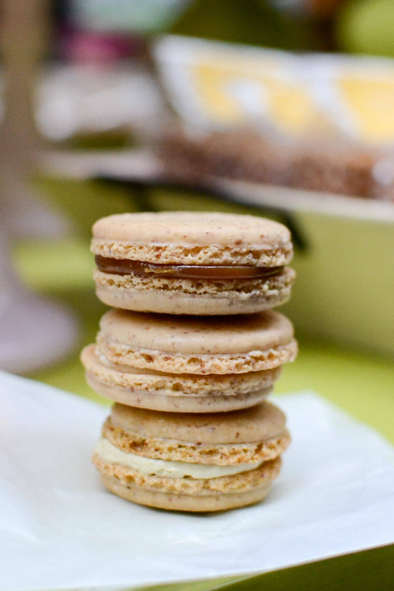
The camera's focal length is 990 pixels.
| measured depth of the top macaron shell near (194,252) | 8.5 inches |
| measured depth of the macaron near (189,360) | 8.6 inches |
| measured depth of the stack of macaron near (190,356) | 8.6 inches |
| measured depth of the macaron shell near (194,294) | 8.6 inches |
